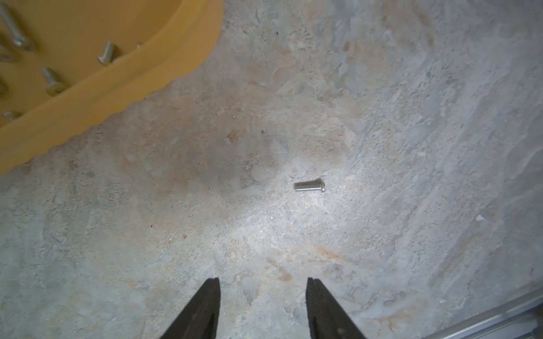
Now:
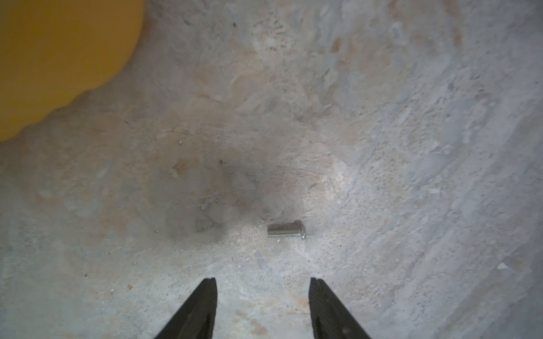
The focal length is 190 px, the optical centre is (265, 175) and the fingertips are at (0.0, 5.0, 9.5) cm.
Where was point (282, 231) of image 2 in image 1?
[306, 188]
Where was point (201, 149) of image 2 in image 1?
[248, 122]
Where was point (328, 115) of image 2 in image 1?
[341, 96]
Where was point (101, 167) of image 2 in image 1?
[174, 136]
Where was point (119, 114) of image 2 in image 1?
[192, 96]
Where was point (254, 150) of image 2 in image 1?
[287, 123]
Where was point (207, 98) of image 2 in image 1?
[255, 84]
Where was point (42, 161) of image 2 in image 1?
[132, 132]
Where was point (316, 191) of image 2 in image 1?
[332, 154]
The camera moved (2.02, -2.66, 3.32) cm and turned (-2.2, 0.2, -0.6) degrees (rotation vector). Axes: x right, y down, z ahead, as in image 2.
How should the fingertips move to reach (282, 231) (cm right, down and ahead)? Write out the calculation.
In image 1: (306, 188)
Lens distortion: small
Corrected for the turn = (306, 188) rotated by (2.2, -0.2, 0.6) degrees = (305, 181)
Shift in y = 181 - 231 = -50 px
Pixels from centre = 181 - 175 = 6 px
Depth = (focal length * move down - pixels from centre * move ahead) / shift = (190 * (-2.66) - 6 * 3.32) / (-50) = (-505.4 - 19.92) / (-50) = -525.32 / (-50) = 10.5 cm
Right of the camera ~ 0.9 cm
Down from the camera ~ 2.9 cm
Offset = (right, down, depth) - fingertips = (0.9, 2.9, 10.5) - (0.0, 5.0, 9.5) = (0.9, -2.1, 1.0) cm
Between the fingers? no
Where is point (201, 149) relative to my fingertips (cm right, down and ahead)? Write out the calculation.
In image 1: (248, 122)
Lens distortion: small
Corrected for the turn = (248, 122) rotated by (2.2, -0.2, 0.6) degrees = (248, 114)
Shift in x = 248 - 201 = 47 px
Pixels from centre = 248 - 265 = -17 px
Depth = (focal length * move right - pixels from centre * move ahead) / shift = (190 * 2.02 - (-17) * 3.32) / 47 = (383.8 - (-56.44)) / 47 = 440.24 / 47 = 9.4 cm
Right of the camera = (x - centre x) * depth / focal length = (201 - 265) * 9.4 / 190 = -3.2 cm
Down from the camera = (y - centre y) * depth / focal length = (149 - 175) * 9.4 / 190 = -1.3 cm
Offset = (right, down, depth) - fingertips = (-3.2, -1.3, 9.4) - (0.0, 5.0, 9.5) = (-3.2, -6.3, -0.1) cm
Between the fingers? no
